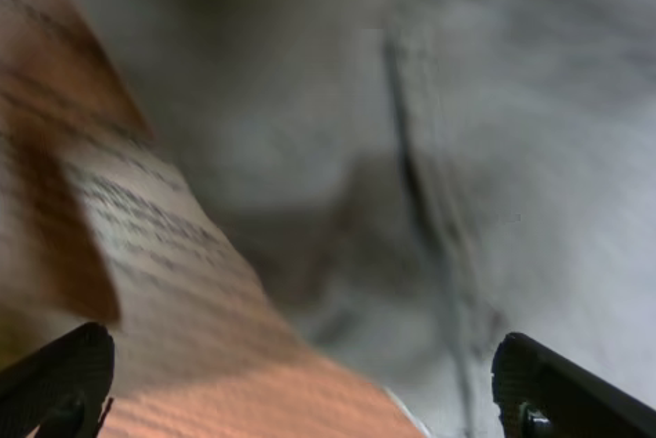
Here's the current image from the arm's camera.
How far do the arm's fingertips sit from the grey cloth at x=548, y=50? About 3.3in.
